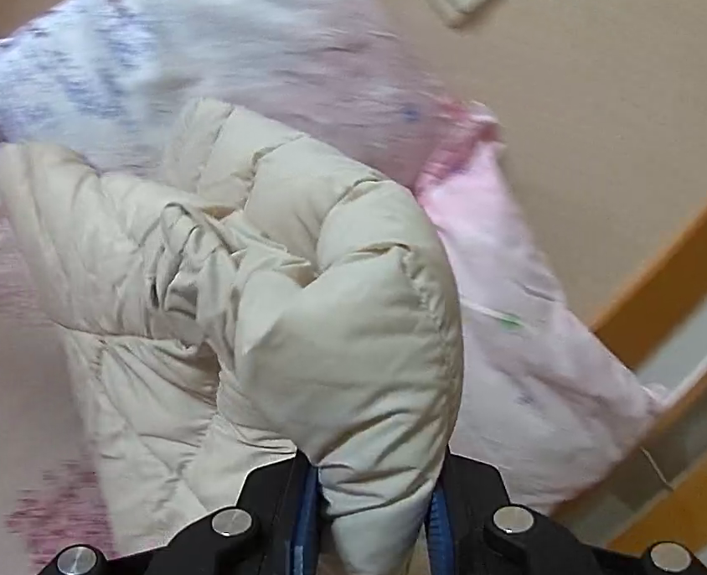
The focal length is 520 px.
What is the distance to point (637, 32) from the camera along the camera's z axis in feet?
1.89

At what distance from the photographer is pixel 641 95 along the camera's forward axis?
618 mm

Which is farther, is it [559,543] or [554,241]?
[554,241]

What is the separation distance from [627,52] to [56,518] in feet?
2.54

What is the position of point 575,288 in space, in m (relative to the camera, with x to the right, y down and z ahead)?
(0.334, 0.001, 0.731)

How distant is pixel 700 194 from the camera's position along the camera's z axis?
0.70 metres

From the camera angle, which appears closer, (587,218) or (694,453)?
(587,218)

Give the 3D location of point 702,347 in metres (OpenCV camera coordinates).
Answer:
(0.686, 0.117, 0.847)

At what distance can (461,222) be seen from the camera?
53.7 cm

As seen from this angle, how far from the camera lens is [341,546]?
0.302 feet

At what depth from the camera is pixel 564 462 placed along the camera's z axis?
0.62 meters

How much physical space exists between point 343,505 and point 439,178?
500mm

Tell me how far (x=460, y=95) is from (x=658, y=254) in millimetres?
432

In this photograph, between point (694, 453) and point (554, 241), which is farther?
point (694, 453)

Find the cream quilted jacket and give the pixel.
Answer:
(245,293)

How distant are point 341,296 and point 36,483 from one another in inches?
7.73

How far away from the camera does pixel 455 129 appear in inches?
22.04

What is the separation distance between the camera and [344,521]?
0.299 feet
